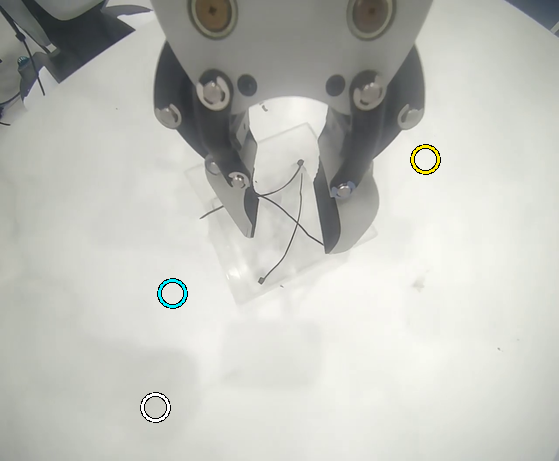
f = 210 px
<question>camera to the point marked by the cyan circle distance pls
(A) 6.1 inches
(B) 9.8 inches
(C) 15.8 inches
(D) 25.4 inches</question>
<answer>(A)</answer>
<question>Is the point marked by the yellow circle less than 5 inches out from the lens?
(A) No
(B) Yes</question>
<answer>(A)</answer>
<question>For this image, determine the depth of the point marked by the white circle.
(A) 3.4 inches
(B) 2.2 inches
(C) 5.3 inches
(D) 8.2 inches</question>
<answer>(C)</answer>
